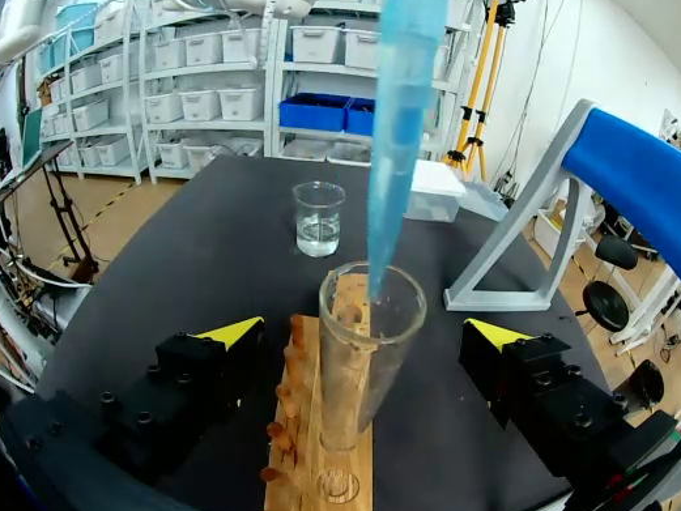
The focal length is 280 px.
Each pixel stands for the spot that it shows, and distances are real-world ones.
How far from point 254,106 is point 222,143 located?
43.8cm

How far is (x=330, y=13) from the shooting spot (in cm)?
134.3

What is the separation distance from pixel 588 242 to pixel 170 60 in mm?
3533

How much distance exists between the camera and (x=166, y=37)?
4.858 ft

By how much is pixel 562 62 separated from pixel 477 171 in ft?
4.731

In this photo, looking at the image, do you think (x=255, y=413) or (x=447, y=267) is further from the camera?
(x=447, y=267)

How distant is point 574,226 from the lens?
22.2 centimetres

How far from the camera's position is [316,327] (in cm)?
27.0

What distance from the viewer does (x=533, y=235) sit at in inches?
73.24

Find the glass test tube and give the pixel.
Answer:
[364, 371]

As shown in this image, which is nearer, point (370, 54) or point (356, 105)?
point (370, 54)

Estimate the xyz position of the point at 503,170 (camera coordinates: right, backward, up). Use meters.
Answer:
(1.513, -2.149, 0.766)

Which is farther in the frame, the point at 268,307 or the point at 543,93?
the point at 543,93

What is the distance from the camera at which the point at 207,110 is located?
1595 millimetres

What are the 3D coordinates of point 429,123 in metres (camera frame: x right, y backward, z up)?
(0.701, -1.940, 1.049)

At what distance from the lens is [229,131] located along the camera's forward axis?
1.944m

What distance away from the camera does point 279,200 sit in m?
0.474

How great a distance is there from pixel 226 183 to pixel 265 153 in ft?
4.645
